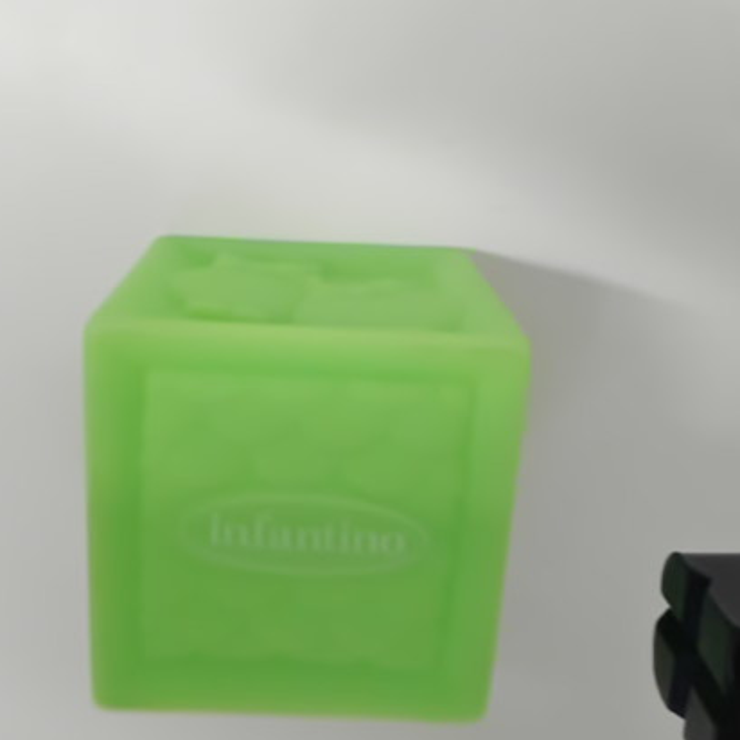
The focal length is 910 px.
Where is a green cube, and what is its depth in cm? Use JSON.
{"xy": [306, 406], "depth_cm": 10.9}
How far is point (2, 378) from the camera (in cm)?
16.4
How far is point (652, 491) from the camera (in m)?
0.170
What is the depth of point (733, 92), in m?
0.150
